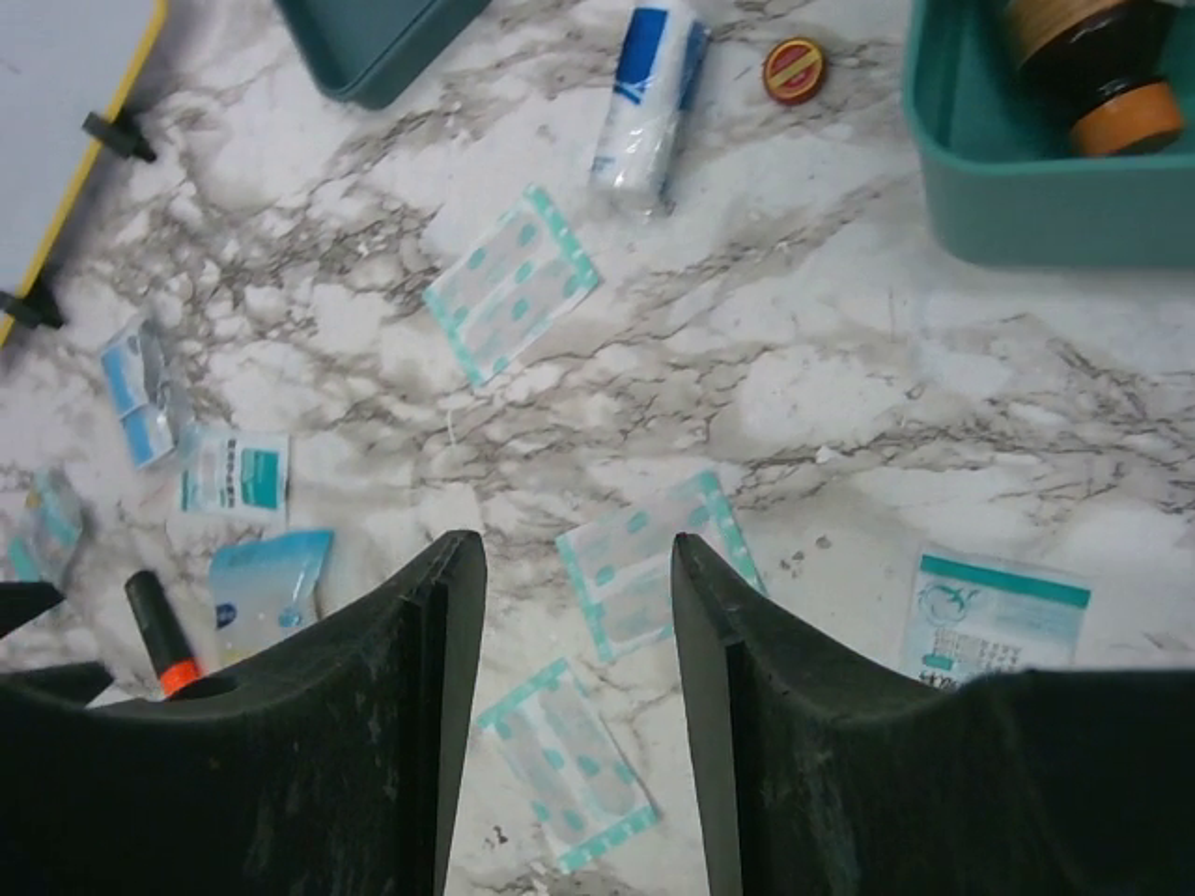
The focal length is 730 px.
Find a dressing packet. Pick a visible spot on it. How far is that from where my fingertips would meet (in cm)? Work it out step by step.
Where the fingertips would meet: pixel (574, 549), depth ≈ 14.9 cm
Dressing packet: pixel (234, 475), depth ≈ 46.2 cm
Ahead = object depth − fingertip depth = 46.2 − 14.9 = 31.3 cm
Right of the fingertips ≈ -22.9 cm
Down from the fingertips ≈ -0.6 cm
Distance = √(ahead² + right² + down²) = √(31.3² + (-22.9)² + (-0.6)²) = 38.8 cm
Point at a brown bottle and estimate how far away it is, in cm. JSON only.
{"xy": [1089, 55], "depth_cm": 23.3}
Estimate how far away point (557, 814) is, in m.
0.37
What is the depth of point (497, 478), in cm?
38.1
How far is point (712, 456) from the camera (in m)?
0.33
